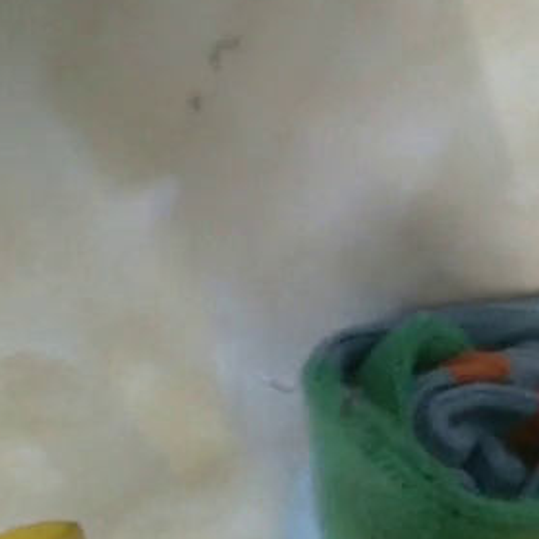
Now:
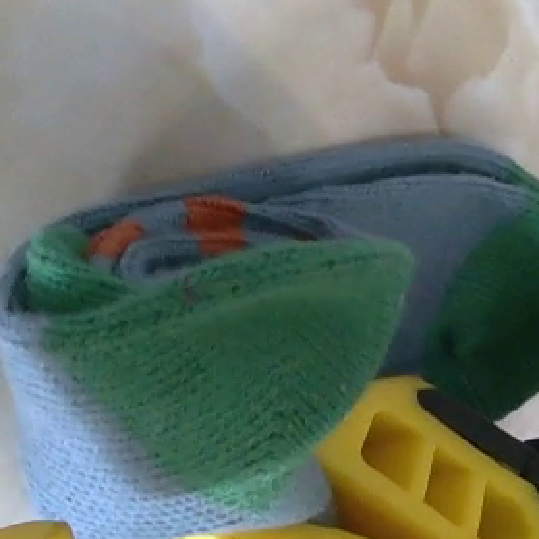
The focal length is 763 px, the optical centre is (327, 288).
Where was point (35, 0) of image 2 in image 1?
out of view
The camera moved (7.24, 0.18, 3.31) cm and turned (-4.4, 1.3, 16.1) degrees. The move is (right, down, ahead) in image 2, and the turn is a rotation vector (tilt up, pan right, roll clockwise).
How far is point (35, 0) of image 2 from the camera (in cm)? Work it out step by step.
Same point in image 1: out of view, so can't triangulate
Depth by eye: about 9.3 cm
